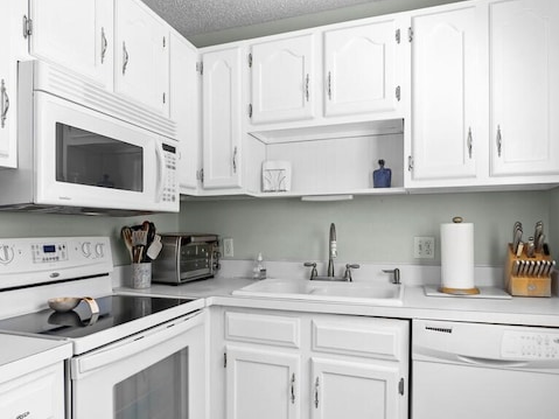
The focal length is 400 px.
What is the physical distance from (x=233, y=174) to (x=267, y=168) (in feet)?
0.73

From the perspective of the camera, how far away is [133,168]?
1.68m

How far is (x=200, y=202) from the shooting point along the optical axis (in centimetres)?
270

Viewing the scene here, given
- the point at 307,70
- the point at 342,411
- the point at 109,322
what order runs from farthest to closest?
1. the point at 307,70
2. the point at 342,411
3. the point at 109,322

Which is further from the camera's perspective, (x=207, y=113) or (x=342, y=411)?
(x=207, y=113)

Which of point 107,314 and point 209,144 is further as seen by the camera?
point 209,144

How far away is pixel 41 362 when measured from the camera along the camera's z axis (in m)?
1.04

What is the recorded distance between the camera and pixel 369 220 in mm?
2295

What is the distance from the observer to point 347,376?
1650 millimetres

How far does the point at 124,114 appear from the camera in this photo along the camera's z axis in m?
1.65

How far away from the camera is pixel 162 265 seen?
2204 mm

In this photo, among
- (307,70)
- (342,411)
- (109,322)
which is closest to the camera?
(109,322)

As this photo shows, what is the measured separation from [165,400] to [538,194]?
200 centimetres

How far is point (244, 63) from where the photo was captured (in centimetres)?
222

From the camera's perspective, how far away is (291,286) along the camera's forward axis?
2322mm

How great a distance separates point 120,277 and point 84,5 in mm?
1316

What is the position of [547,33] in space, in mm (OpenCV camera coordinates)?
(1133, -742, 1712)

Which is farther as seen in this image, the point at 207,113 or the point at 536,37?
the point at 207,113

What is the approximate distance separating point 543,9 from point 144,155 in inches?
70.8

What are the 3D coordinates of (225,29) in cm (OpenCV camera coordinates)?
(-35, -117, 265)

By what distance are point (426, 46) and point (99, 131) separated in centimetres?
147

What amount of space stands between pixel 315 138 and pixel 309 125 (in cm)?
29

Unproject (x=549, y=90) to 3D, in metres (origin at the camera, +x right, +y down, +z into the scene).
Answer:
(1.14, -0.50, 1.71)
